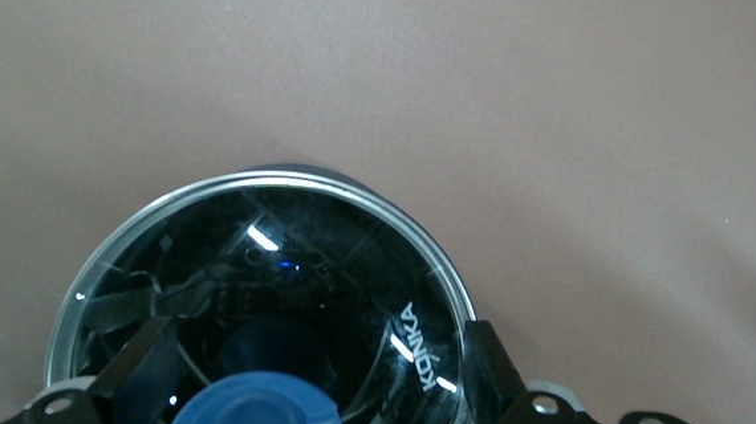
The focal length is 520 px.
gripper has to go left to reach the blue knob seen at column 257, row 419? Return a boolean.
true
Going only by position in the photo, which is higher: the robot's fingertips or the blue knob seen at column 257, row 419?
the robot's fingertips
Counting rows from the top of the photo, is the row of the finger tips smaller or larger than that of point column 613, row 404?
smaller
